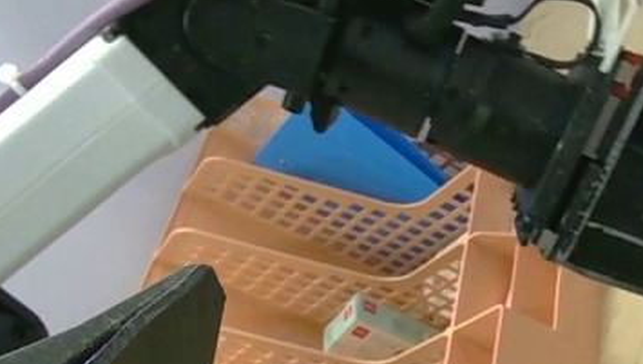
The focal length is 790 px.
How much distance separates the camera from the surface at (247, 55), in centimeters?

32.6 cm

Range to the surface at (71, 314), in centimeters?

79.9 cm

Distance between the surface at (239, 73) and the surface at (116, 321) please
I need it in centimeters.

22.2 cm

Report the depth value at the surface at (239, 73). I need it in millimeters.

329 mm

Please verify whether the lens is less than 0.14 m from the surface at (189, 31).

nope

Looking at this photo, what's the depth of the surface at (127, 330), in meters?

0.114 m

